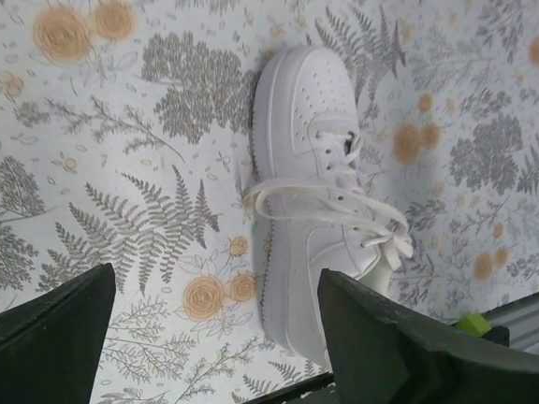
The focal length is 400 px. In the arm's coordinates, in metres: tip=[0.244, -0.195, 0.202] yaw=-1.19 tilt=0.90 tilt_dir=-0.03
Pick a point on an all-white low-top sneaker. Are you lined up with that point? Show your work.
All-white low-top sneaker: pixel (331, 236)
Where the gripper would land if lowered vertically: (111, 235)
Gap right in the image ≈ 0.156 m
Gap up in the image ≈ 0.001 m
Image right, in the arm's axes = (cos(yaw), sin(yaw)) = (cos(-1.19), sin(-1.19)) = (0.372, -0.928)
Image up, in the arm's axes = (-sin(yaw), cos(yaw)) = (0.928, 0.372)
Move = gap right × image right + gap up × image up = 0.156 × (0.372, -0.928) + 0.001 × (0.928, 0.372) = (0.059, -0.144) m
New position = tip + move = (0.244, -0.195) + (0.059, -0.144) = (0.303, -0.339) m
Distance to move = √(0.059² + (-0.144)²) = 0.156 m
Lined up (within 0.02 m)? 0.156 ≥ 0.02, so no
